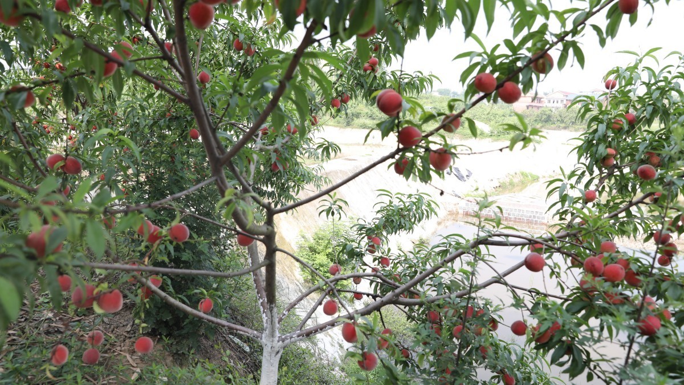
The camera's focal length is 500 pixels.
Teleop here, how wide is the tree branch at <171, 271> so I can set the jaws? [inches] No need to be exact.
I'd say 1 in.
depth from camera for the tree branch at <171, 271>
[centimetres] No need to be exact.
Maybe 174 cm.
